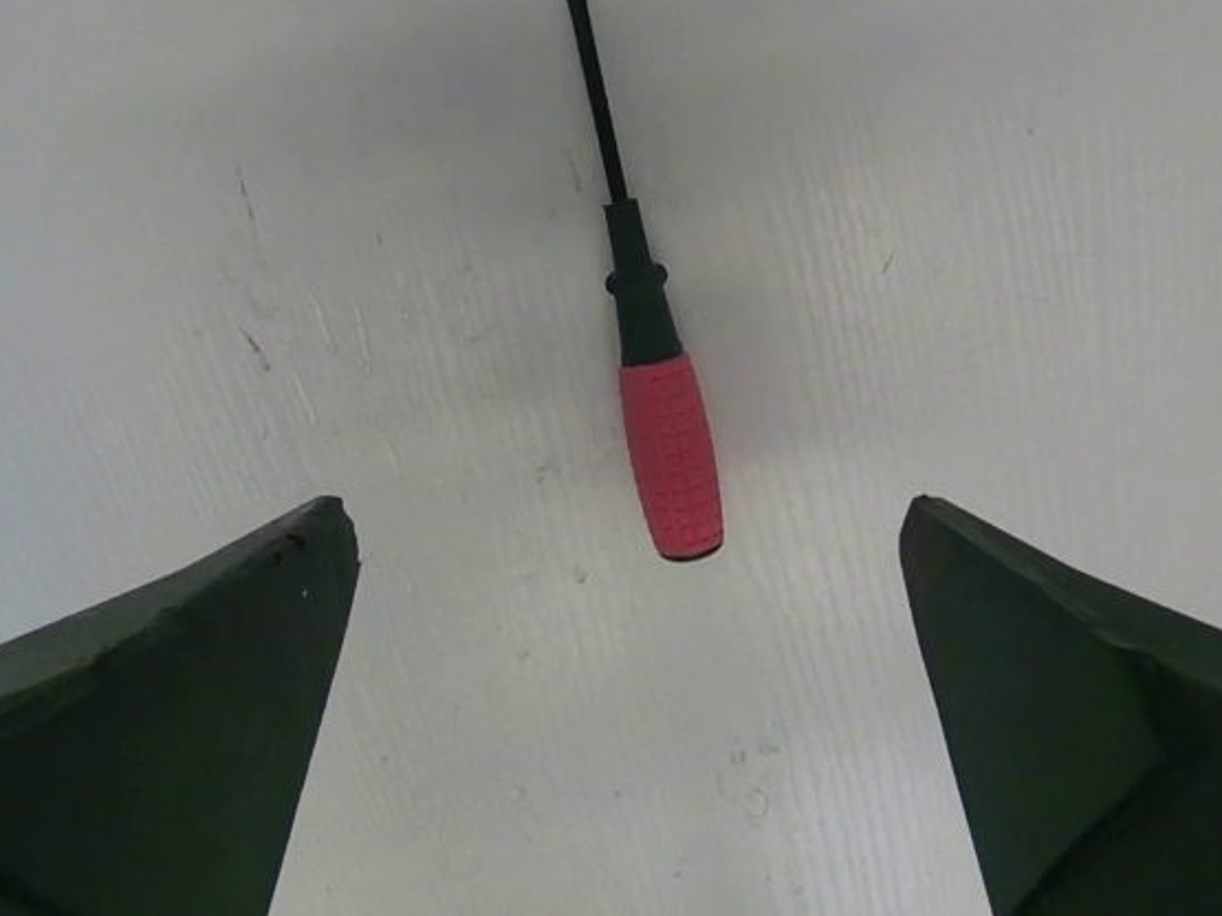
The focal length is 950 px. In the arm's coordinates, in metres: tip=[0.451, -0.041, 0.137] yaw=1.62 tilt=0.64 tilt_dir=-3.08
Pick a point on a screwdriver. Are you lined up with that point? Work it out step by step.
Screwdriver: at (666, 415)
Going straight down, the gripper lands at: (637, 375)
Gap right in the image ≈ 0.007 m
Gap up in the image ≈ -0.010 m
Image right, in the arm's axes = (cos(yaw), sin(yaw)) = (cos(1.62), sin(1.62)) = (-0.049, 0.999)
Image up, in the arm's axes = (-sin(yaw), cos(yaw)) = (-0.999, -0.049)
Move = gap right × image right + gap up × image up = 0.007 × (-0.049, 0.999) + (-0.010) × (-0.999, -0.049) = (0.010, 0.007) m
Goal = tip + move = (0.451, -0.041) + (0.010, 0.007) = (0.461, -0.034) m
Length of the move = √(0.010² + 0.007²) = 0.012 m
Lined up (within 0.02 m)? 0.012 < 0.02, so yes
